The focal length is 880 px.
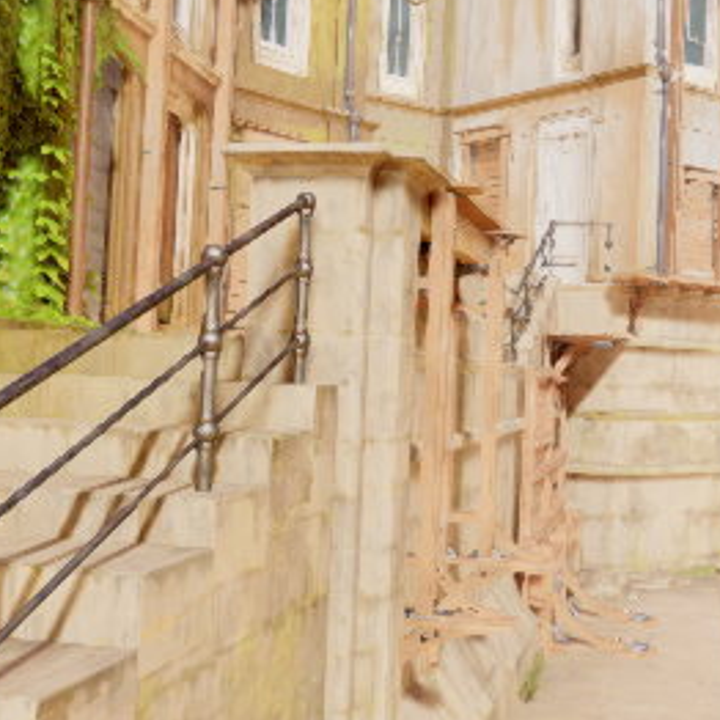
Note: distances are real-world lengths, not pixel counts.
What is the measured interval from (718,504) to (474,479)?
8451mm

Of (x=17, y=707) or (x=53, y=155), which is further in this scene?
(x=53, y=155)

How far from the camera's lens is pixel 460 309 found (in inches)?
278

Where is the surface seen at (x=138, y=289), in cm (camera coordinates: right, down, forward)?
(-293, -98, 1305)

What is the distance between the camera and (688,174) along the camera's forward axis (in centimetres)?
1718

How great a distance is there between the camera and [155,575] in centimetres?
322

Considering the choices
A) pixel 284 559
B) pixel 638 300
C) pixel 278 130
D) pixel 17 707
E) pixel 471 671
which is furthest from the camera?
pixel 278 130

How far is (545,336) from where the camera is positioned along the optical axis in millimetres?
12936

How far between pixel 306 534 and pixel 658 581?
1123 cm

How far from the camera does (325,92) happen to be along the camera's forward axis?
1678cm

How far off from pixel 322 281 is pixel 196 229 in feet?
34.8

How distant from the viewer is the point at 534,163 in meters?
19.2

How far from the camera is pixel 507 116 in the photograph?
1970cm

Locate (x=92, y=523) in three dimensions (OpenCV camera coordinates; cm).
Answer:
(-101, 64, 377)

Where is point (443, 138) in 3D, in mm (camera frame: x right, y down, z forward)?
(2100, -5314, 21037)

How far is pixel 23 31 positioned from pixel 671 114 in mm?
12187

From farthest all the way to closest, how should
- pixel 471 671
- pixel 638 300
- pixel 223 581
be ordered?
pixel 638 300, pixel 471 671, pixel 223 581

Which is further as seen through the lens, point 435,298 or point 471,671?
point 471,671

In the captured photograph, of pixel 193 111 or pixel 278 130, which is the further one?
pixel 278 130

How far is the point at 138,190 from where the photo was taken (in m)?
13.0

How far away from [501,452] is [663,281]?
551 centimetres

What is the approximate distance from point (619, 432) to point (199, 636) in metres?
11.8

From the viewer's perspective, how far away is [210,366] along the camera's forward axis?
3.80 m
